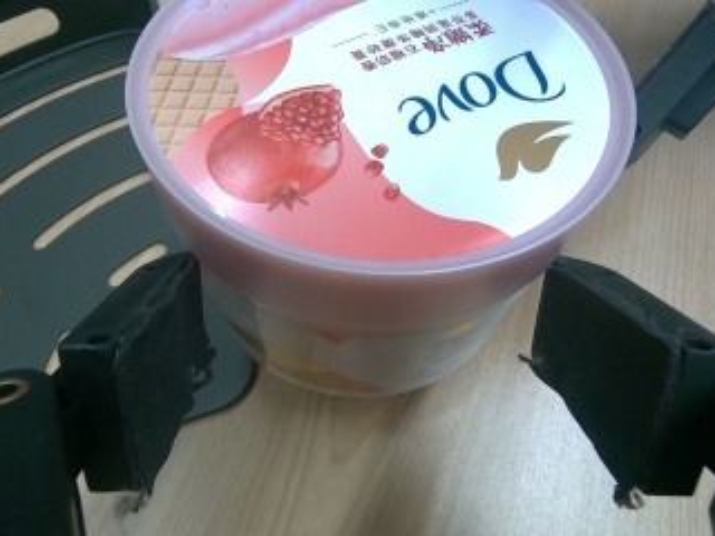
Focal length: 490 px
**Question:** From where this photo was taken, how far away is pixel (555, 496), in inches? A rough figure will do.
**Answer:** It's about 6 inches away.

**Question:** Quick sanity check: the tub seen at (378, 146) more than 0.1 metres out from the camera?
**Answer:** no

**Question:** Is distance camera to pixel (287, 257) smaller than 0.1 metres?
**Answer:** yes

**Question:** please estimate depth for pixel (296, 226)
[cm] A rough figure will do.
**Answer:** About 7 centimetres.

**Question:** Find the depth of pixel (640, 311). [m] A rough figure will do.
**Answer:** Looks like 0.07 metres.

